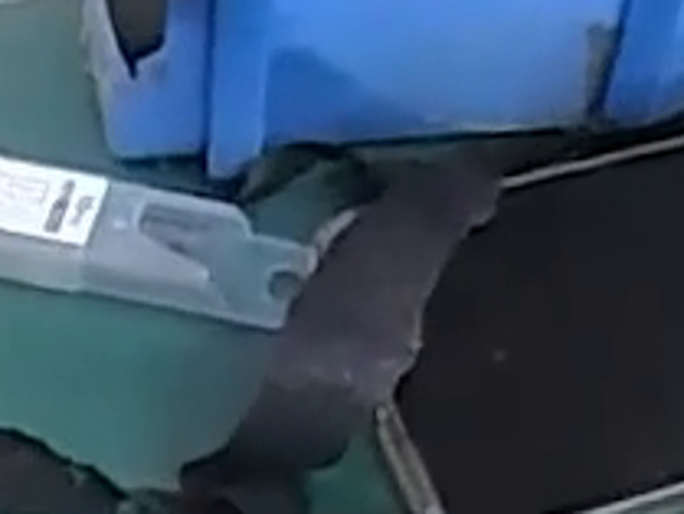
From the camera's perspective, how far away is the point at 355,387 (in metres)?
0.364

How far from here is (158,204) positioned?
16.01 inches

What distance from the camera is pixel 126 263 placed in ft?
1.307

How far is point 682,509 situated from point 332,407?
0.069 m

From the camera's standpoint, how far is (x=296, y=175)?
424 mm

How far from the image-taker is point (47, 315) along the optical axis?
15.67 inches

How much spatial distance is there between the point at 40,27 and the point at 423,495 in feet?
0.523

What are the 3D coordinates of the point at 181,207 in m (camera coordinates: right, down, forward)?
(-0.034, -0.010, 0.408)

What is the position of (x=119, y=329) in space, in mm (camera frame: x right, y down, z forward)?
(-45, 15, 396)

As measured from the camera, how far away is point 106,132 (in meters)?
0.425

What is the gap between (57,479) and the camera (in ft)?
1.198

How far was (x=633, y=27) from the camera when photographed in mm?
414

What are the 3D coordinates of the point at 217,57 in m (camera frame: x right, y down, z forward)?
(-0.026, -0.042, 0.406)

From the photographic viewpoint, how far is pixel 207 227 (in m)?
0.410
